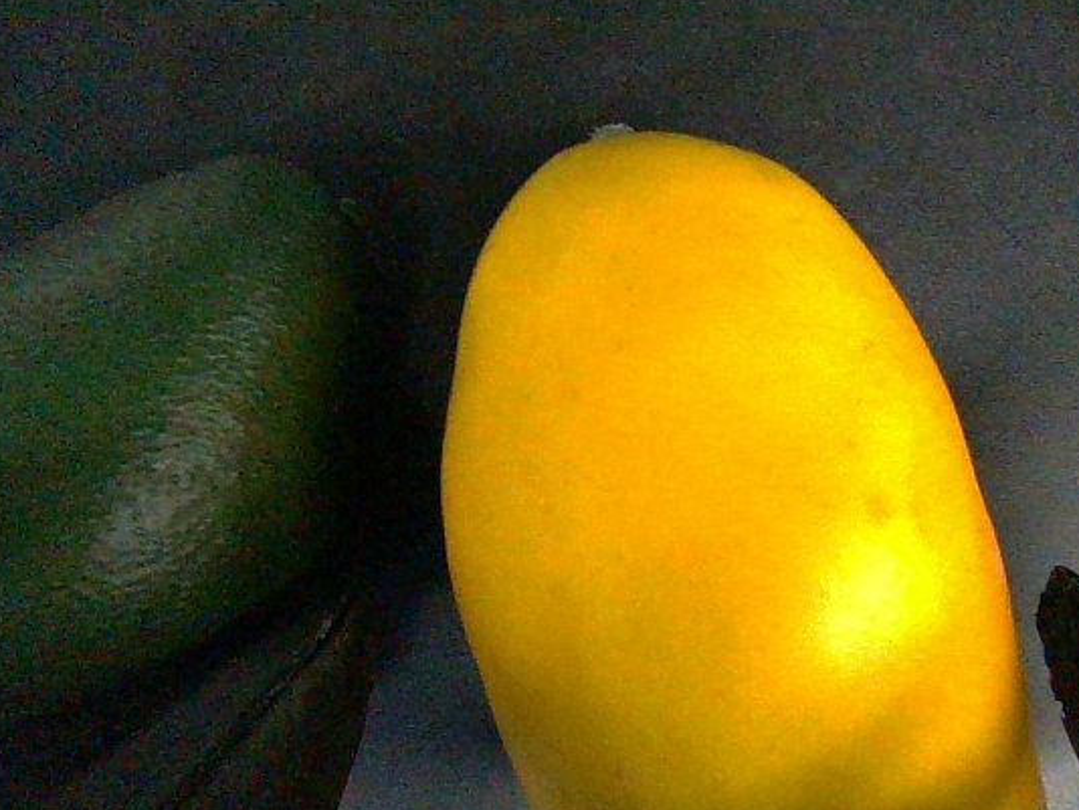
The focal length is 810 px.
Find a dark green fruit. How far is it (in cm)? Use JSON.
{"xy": [150, 419], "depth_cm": 8.7}
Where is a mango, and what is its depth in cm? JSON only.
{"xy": [726, 520], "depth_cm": 6.7}
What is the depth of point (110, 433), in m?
0.085
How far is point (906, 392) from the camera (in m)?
0.074
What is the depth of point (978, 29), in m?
0.126
